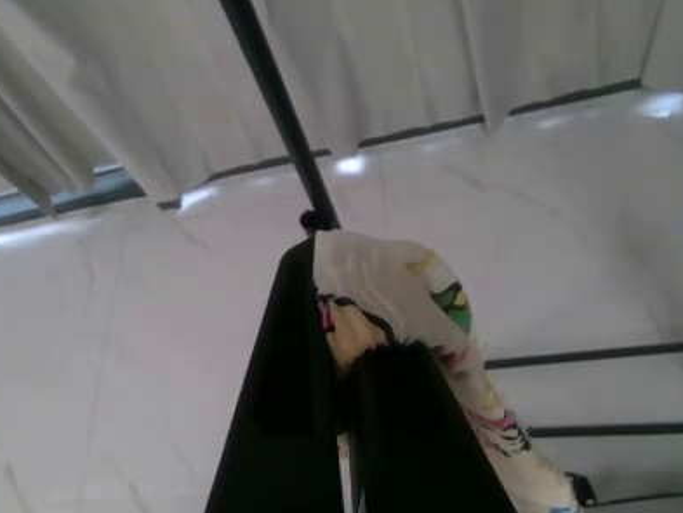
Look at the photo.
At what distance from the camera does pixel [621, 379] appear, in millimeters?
Pixel [621, 379] sits about 1184 millimeters away.

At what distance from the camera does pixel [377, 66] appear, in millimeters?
Pixel [377, 66] sits about 1440 millimeters away.

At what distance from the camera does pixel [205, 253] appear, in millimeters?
Pixel [205, 253] sits about 1565 millimeters away.

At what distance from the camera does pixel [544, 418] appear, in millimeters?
Pixel [544, 418] sits about 1177 millimeters away.

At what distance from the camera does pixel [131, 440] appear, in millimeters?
Pixel [131, 440] sits about 1334 millimeters away.

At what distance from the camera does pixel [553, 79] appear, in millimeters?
Pixel [553, 79] sits about 1486 millimeters away.

